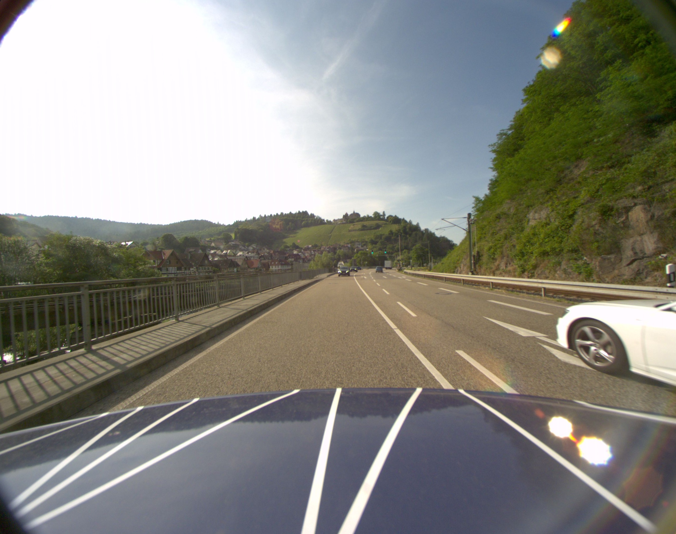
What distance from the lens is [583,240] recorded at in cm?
1476

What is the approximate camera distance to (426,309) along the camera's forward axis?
844 centimetres

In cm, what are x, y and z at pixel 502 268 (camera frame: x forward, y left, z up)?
(2237, -1541, 6)

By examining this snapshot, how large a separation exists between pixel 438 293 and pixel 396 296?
8.92 ft

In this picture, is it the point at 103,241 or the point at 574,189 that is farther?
the point at 103,241

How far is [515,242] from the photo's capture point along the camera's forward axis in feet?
72.1

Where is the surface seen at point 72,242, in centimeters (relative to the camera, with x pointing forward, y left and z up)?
(3859, 4345, 446)

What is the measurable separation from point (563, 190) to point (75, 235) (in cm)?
6672

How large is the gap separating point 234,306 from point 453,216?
27.7m

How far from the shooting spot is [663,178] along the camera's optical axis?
38.3 feet

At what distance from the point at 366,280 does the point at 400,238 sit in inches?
2179

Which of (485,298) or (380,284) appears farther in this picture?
(380,284)

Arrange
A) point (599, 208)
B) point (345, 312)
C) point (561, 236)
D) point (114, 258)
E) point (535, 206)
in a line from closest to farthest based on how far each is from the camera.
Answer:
point (345, 312), point (599, 208), point (561, 236), point (535, 206), point (114, 258)

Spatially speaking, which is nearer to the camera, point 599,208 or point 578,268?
point 599,208

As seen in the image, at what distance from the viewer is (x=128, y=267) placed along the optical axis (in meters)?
45.3

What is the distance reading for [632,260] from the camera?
12.4 m

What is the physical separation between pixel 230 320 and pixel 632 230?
19.7 meters

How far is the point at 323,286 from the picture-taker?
20093 millimetres

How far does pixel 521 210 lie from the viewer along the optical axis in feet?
71.9

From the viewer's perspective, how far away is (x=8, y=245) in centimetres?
3246

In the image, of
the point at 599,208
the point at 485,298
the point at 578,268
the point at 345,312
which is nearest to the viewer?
the point at 345,312

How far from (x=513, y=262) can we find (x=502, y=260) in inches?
55.8

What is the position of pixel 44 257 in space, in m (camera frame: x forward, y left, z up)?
(36.63, 45.42, 1.92)
